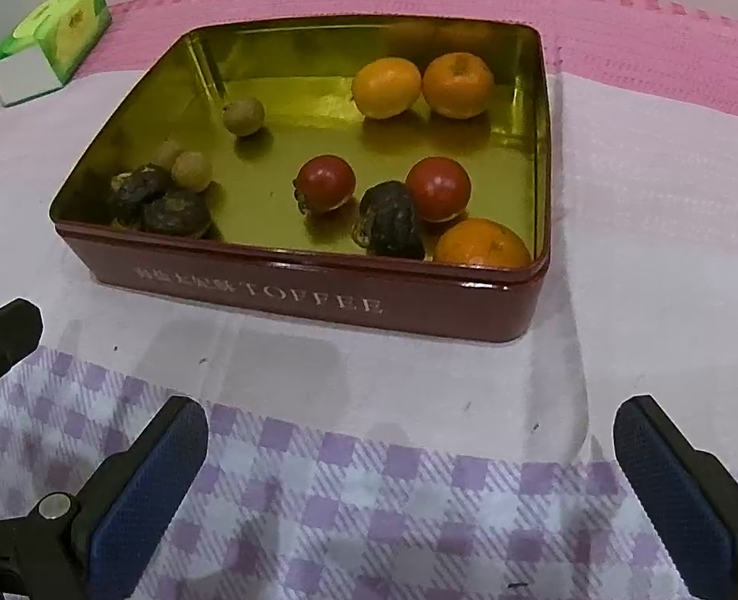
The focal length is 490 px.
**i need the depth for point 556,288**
approximately 8.1in

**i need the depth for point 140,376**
approximately 8.3in

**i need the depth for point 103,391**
approximately 8.3in

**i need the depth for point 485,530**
approximately 6.4in

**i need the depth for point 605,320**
approximately 7.7in

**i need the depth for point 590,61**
approximately 11.5in

